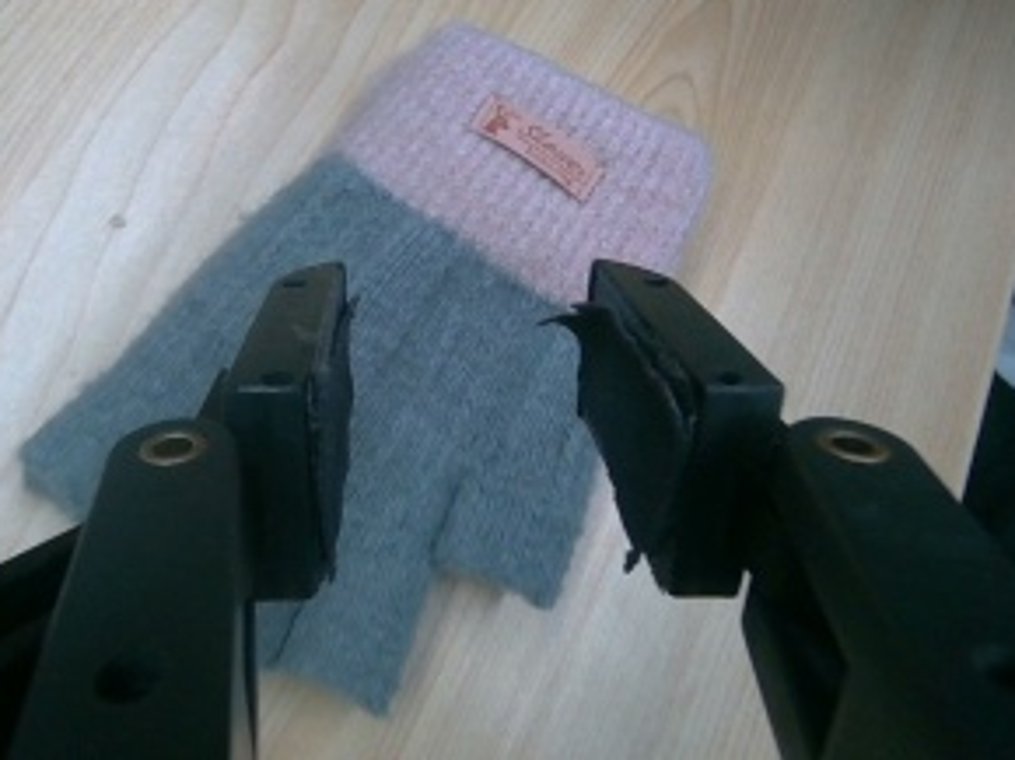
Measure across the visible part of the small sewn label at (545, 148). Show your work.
Actual size ≈ 3.1 cm
Endpoints: (485, 108), (595, 182)
Size in the image = √((595 − 485)² + (182 − 108)²) = 133 px
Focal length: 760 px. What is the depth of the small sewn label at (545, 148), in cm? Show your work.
Distance from the camera = focal length × actual size ÷ size in the image = 760 × 3.1 ÷ 133 = 17.7 cm
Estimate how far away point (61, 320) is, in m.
0.186
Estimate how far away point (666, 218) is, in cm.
17.5
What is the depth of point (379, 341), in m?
0.175
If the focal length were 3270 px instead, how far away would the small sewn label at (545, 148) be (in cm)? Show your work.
Distance from the camera = focal length × actual size ÷ size in the image = 3270 × 3.1 ÷ 133 = 76.2 cm
